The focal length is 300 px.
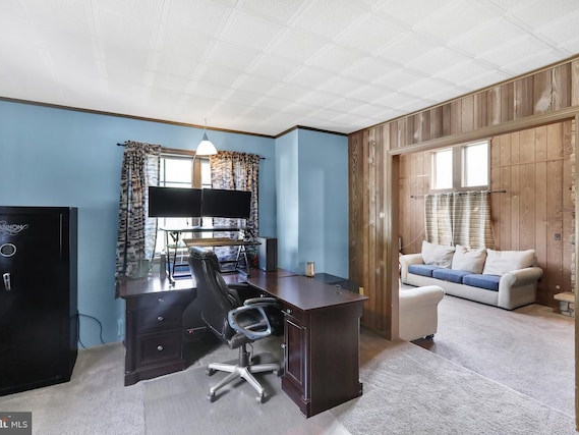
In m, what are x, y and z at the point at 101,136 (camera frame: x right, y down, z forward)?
(-2.04, -0.88, 3.20)

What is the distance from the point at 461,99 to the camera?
2783 millimetres

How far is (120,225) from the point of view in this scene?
320cm

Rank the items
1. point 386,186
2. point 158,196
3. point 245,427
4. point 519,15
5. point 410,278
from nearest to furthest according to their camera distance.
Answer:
point 519,15 < point 245,427 < point 158,196 < point 386,186 < point 410,278

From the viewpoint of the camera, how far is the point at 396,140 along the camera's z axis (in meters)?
3.45

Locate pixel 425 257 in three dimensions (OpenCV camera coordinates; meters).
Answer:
(2.91, 0.85, 6.35)

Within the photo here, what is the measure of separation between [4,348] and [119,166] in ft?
6.25

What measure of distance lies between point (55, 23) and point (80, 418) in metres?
2.59

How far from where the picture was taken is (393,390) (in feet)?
8.11

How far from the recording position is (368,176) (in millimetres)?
3829

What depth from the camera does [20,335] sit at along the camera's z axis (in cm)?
239

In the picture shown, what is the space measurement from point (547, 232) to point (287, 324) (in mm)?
4931

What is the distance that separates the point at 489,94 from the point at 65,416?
13.7 feet

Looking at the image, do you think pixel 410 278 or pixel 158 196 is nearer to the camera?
pixel 158 196

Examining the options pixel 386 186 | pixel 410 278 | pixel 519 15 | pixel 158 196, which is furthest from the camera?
pixel 410 278

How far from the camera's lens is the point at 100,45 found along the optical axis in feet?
6.37

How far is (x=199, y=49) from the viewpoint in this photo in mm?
2014

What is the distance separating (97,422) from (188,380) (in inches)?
28.0

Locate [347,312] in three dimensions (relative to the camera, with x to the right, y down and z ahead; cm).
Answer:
(46, 74, 233)

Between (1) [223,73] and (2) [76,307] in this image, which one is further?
(2) [76,307]

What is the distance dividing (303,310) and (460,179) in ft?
18.0

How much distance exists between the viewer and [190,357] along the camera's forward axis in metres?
3.03
